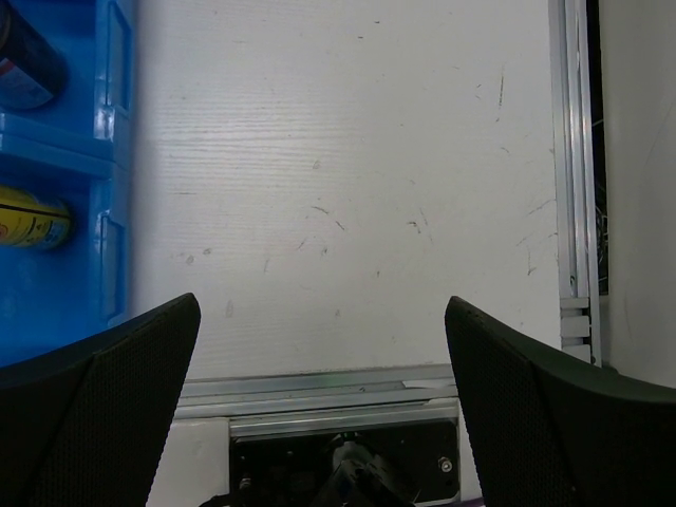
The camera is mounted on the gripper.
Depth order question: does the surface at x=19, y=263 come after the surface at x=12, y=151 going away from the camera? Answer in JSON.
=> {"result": true}
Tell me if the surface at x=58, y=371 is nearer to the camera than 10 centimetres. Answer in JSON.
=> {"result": true}
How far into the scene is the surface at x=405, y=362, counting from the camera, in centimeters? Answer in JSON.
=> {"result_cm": 37.2}
